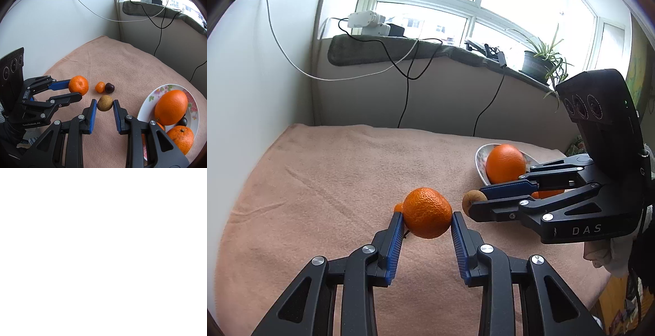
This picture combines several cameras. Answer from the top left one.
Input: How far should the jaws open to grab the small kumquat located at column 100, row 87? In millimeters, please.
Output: 24 millimeters
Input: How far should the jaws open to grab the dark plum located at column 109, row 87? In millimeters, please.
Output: 24 millimeters
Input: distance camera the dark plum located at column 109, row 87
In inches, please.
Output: 7.2 inches
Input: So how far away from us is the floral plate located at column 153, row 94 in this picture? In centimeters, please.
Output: 13.6 centimeters
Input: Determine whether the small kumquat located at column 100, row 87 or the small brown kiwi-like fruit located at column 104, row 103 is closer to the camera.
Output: the small brown kiwi-like fruit
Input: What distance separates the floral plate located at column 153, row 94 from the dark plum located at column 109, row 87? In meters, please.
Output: 0.100 meters
